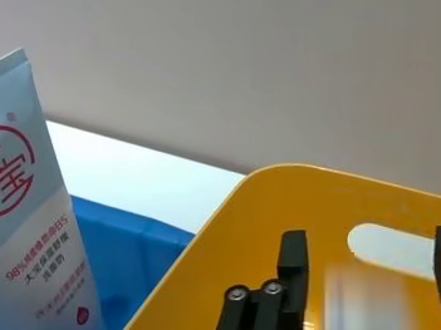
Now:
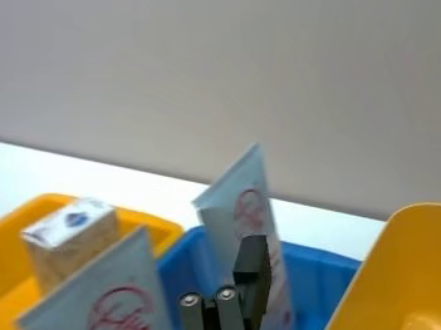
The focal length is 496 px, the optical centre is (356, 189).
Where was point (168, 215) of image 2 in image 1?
out of view
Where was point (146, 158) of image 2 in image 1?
out of view
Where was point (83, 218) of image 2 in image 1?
out of view
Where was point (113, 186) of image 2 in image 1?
out of view
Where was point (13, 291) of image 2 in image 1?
out of view
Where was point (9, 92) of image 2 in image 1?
out of view
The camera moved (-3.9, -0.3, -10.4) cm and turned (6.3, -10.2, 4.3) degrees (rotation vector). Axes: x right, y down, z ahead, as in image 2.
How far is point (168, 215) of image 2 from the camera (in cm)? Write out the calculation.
In image 1: out of view, so can't triangulate
Depth ≈ 58.3 cm
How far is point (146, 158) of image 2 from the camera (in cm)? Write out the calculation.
In image 1: out of view, so can't triangulate
Depth ≈ 63.5 cm
